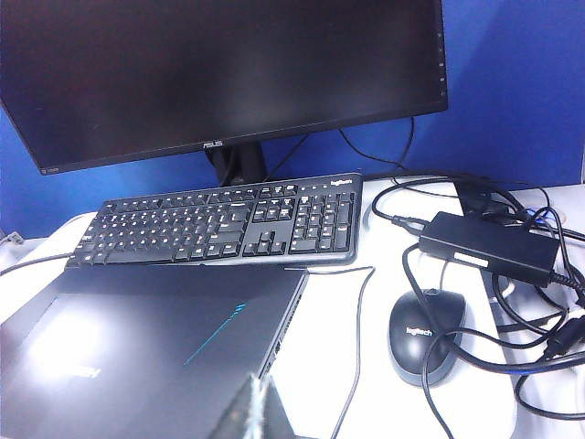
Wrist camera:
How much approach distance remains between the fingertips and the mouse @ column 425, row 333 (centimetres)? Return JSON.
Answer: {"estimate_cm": 17.5}
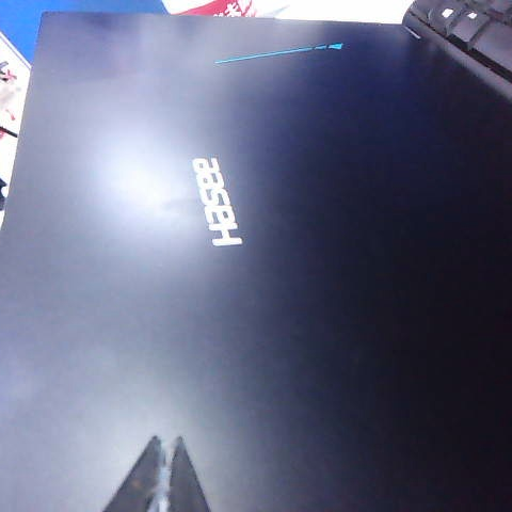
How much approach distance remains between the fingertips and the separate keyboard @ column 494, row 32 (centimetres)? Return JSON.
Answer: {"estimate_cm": 25.3}
